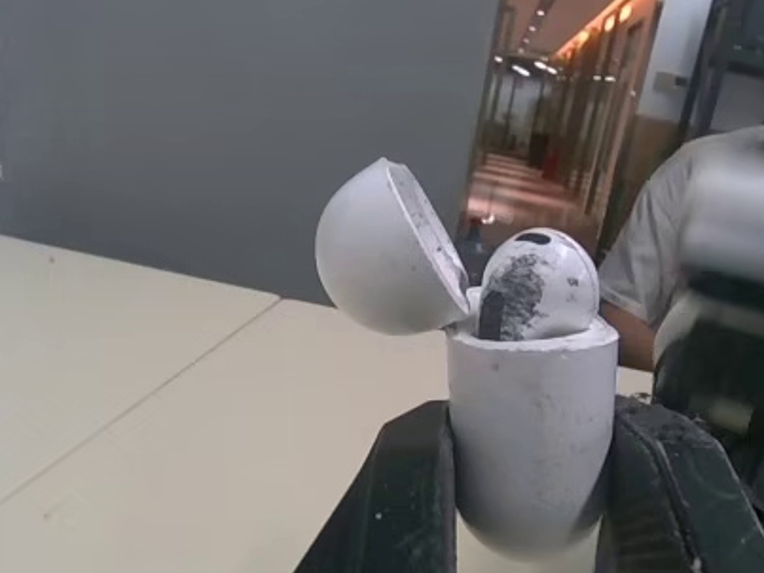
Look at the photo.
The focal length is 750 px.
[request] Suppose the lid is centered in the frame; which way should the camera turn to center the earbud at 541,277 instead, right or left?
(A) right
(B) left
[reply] (A)
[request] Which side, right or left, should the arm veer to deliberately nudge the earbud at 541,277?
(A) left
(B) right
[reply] (B)
